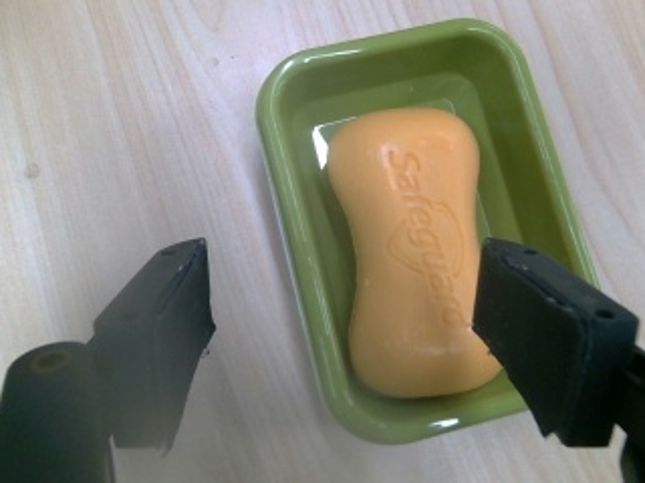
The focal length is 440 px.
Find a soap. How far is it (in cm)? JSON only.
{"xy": [404, 242], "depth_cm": 13.1}
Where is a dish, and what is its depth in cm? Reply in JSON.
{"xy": [353, 69], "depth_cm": 15.3}
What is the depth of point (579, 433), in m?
0.07
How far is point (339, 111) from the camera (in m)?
0.17
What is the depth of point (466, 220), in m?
0.14
